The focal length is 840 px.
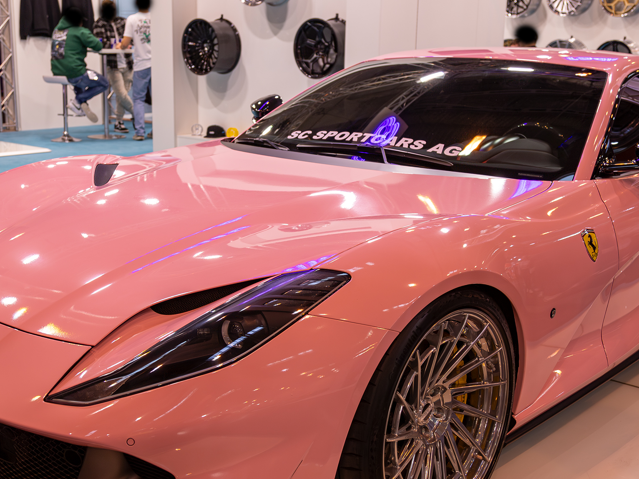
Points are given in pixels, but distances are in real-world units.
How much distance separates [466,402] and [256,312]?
0.70 metres

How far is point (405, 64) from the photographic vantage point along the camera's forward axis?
10.1 ft

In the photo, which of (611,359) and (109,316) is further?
(611,359)

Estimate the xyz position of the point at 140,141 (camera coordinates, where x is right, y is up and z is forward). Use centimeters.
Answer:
(-230, 126, 1082)

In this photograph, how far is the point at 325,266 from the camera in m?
1.74

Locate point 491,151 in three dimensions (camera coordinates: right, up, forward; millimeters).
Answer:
(510, 258, 2499)

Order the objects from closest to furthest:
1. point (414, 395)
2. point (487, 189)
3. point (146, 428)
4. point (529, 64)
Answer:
1. point (146, 428)
2. point (414, 395)
3. point (487, 189)
4. point (529, 64)

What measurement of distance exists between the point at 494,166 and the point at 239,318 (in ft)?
3.65

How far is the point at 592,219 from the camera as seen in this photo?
229cm

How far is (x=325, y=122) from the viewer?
2.90 metres

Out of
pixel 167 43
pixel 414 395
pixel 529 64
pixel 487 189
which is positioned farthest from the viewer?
pixel 167 43

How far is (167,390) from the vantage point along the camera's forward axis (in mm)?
1520

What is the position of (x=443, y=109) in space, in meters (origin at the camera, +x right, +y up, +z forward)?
(0.39, 0.41, 2.70)

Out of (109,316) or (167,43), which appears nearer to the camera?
(109,316)

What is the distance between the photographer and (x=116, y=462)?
5.10ft

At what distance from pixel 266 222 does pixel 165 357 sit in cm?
52

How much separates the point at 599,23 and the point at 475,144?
32.9 ft

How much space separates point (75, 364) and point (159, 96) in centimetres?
787

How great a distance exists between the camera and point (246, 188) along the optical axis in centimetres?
228

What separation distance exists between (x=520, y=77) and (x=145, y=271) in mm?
1555

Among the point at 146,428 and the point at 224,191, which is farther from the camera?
the point at 224,191

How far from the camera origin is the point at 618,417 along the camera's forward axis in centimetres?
279

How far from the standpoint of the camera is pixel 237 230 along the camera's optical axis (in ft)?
6.38
